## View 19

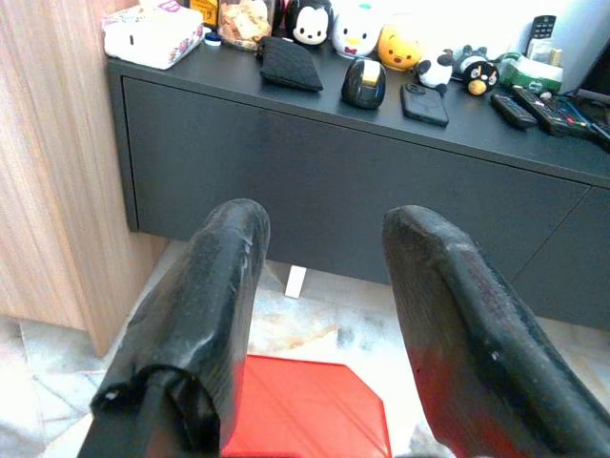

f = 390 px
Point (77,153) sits 58 cm from the camera.
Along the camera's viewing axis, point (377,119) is 63 cm out.
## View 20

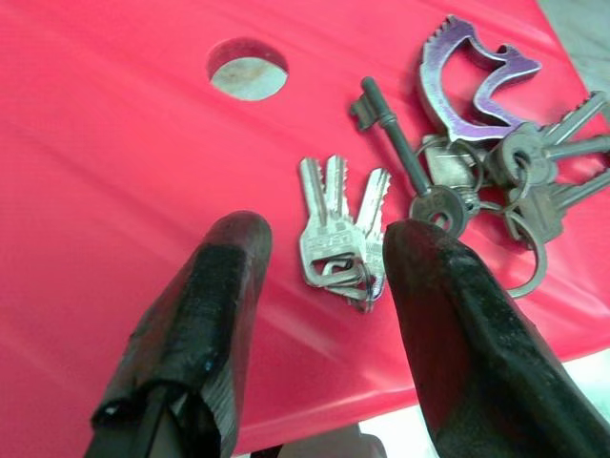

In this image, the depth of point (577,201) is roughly 13 cm.
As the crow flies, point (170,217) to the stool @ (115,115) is 5 cm.
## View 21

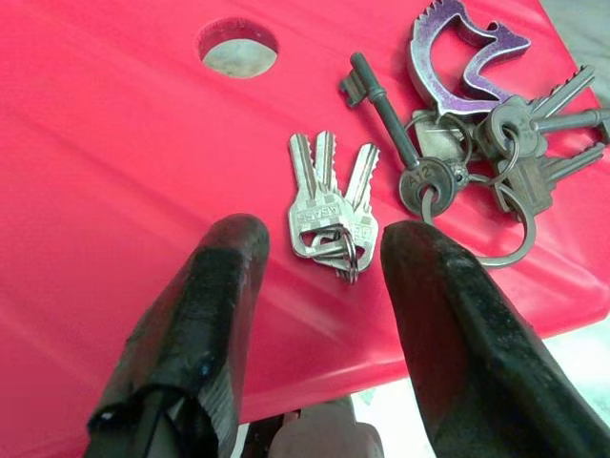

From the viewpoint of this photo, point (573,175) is 13 cm away.
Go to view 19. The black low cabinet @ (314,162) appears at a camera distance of 67 cm.
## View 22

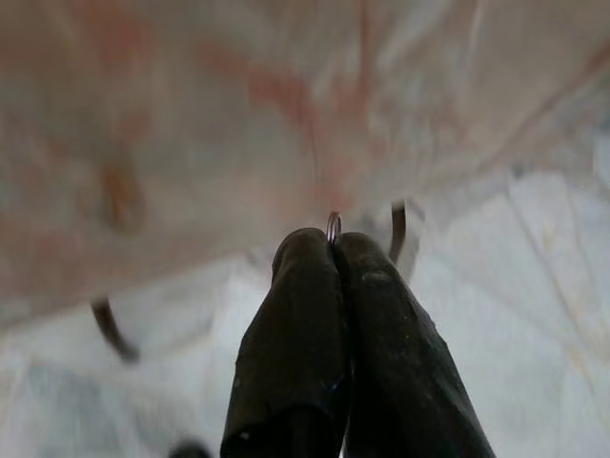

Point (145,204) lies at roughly 27 cm from the camera.
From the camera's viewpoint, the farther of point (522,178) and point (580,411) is point (522,178).
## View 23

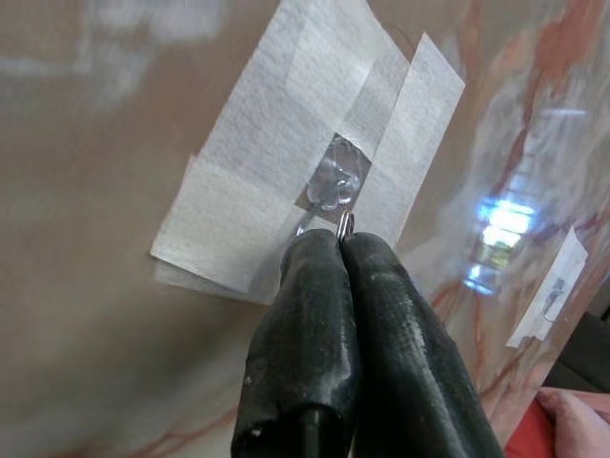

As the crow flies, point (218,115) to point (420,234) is 11 cm.
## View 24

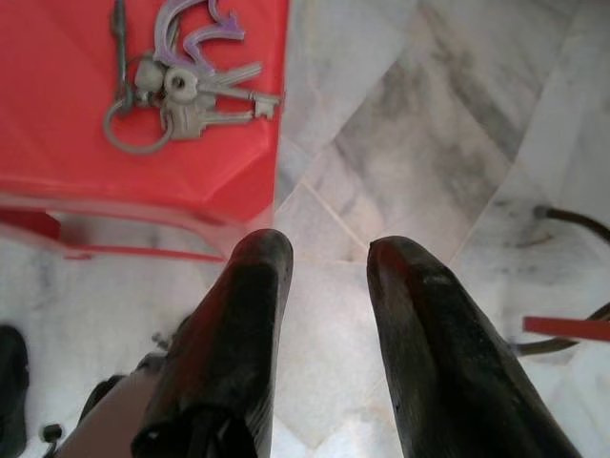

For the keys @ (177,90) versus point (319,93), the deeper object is point (319,93).
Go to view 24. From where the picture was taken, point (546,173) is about 82 cm away.
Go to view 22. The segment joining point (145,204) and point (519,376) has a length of 76 cm.
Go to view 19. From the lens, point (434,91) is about 78 cm away.
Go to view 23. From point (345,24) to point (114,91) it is 7 cm.
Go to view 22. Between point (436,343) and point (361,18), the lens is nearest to point (436,343).
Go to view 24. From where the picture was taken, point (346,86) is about 73 cm away.
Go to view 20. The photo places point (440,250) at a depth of 7 cm.
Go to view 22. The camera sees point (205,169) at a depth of 26 cm.
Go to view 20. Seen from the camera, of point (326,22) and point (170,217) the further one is point (326,22).
